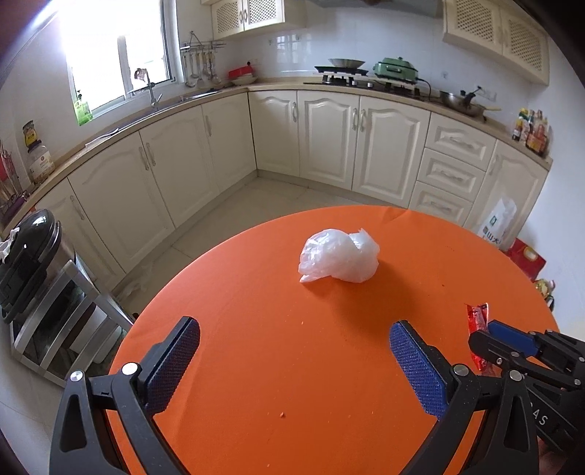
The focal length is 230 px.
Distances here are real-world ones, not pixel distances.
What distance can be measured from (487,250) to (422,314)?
179 mm

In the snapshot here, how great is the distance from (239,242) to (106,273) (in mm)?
1120

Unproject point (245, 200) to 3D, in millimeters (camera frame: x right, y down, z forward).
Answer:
(-329, -402, 1562)

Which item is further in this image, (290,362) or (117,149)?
(117,149)

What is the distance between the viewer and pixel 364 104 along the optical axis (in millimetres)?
1003

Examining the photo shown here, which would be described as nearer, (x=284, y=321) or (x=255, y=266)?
(x=284, y=321)

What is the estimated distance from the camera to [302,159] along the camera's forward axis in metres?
1.470

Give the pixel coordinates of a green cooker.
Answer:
(397,68)

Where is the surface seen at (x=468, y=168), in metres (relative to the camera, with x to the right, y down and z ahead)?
(0.935, -0.477, 0.905)

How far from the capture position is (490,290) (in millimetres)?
209

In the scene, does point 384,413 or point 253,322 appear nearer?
point 384,413

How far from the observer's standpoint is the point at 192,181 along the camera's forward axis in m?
1.247

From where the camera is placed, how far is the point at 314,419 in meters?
0.146

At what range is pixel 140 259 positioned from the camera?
111.5cm

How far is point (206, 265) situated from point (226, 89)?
64.70 inches

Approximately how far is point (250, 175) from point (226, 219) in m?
0.473

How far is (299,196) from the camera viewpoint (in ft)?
5.082

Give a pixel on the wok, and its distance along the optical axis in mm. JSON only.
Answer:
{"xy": [463, 102], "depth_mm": 786}

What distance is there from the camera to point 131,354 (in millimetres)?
181
